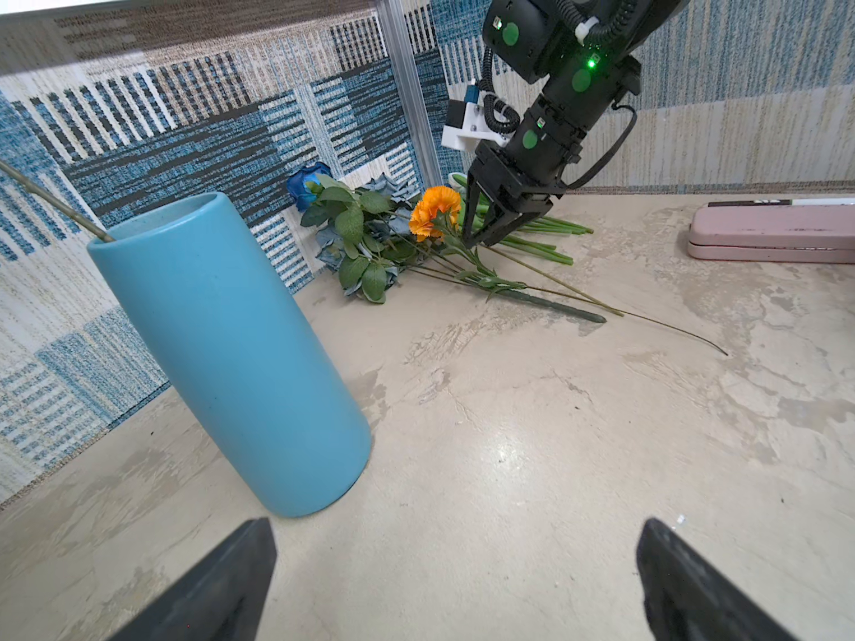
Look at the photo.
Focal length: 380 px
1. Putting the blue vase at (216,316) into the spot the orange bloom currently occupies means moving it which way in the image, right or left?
right
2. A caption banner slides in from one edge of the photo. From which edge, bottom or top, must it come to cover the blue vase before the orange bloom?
bottom
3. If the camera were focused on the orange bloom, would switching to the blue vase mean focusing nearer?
yes
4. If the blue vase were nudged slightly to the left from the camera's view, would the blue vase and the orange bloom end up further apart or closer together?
further apart
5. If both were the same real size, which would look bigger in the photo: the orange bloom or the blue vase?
the blue vase
